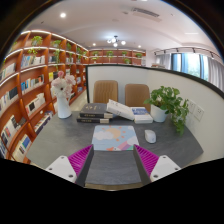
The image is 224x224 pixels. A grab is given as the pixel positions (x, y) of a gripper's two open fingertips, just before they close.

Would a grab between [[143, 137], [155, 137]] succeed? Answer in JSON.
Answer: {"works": true}

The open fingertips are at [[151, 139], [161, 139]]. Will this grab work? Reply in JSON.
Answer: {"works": false, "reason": "finger_hits_object"}

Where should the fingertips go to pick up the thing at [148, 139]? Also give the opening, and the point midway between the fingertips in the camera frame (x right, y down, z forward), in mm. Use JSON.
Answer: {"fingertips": [[144, 139], [156, 140]], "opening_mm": 74, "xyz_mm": [223, 163, 453]}

